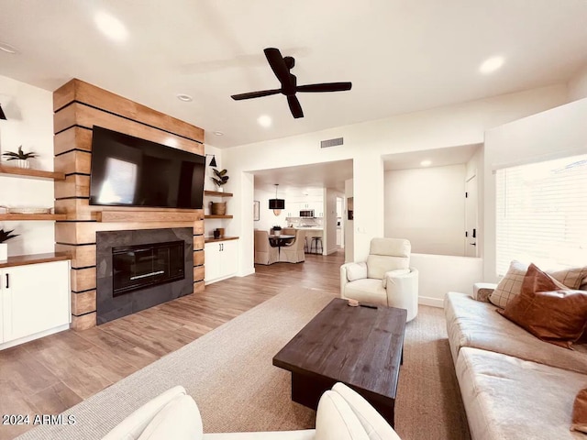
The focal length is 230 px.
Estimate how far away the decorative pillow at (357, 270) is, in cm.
338.1
